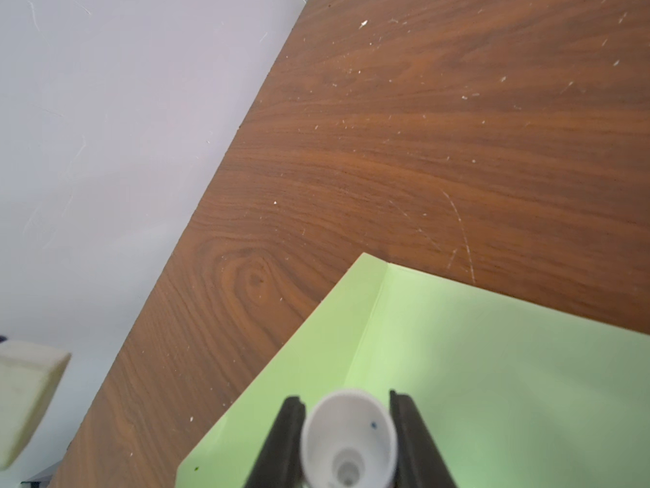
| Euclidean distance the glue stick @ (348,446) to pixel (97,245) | 45.4 cm |
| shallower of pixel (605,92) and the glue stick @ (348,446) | The glue stick @ (348,446) |
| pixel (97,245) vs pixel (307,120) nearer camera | Pixel (307,120) |
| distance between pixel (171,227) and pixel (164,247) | 2.8 cm |
